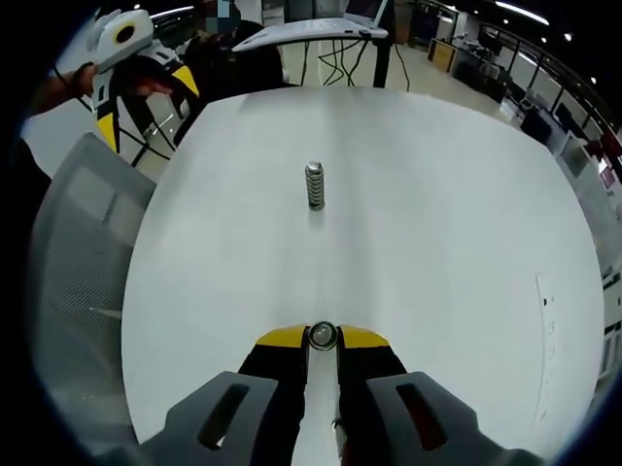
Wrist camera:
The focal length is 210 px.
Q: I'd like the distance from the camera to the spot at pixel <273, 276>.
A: About 18.3 cm.
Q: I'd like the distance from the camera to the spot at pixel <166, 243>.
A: About 19.9 cm.
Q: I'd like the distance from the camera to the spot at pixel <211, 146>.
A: About 27.5 cm.
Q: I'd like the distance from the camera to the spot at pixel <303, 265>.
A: About 18.7 cm.
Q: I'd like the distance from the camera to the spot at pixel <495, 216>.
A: About 20.9 cm.
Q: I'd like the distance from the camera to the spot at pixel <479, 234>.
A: About 19.8 cm.
